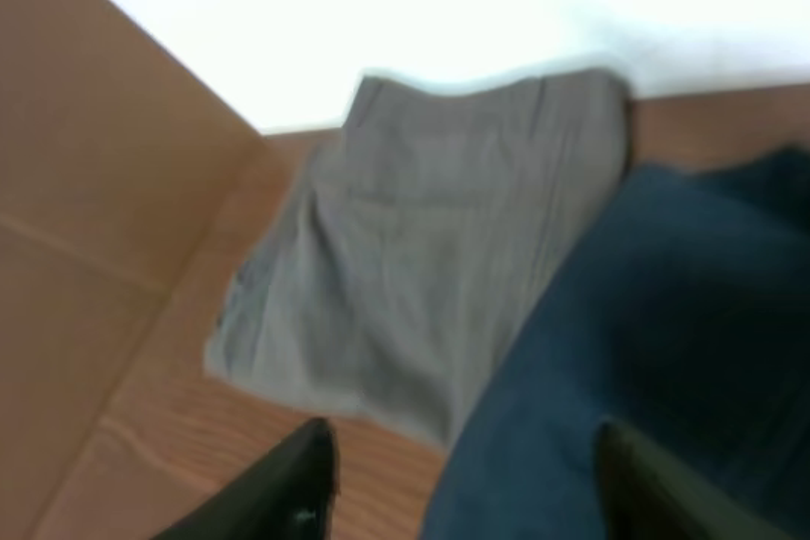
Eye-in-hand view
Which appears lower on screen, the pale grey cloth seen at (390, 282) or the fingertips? The fingertips.
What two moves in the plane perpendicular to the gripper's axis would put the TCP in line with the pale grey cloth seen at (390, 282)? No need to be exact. 52 mm to the left; 87 mm down.
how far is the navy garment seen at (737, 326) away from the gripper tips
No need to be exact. About 184 mm.
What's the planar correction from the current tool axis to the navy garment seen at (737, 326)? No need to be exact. 127 mm to the right; 53 mm down.
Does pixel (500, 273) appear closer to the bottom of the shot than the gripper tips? No.
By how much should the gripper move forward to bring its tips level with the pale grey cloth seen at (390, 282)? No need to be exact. About 232 mm.
